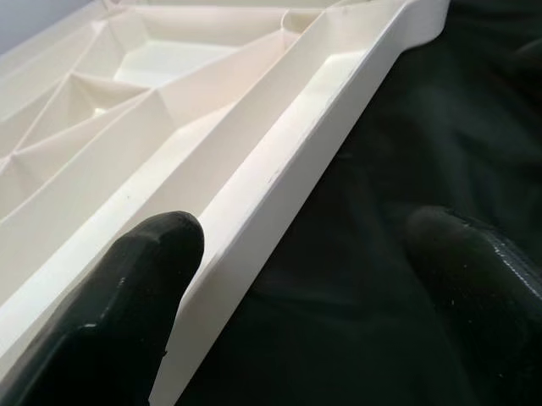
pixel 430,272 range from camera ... 3.4 in
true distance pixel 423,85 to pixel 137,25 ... 10.3 in
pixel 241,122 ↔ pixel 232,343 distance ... 4.4 in
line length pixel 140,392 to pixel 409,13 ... 9.0 in
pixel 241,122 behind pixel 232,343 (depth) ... 2.2 in
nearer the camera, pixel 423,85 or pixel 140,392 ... pixel 140,392
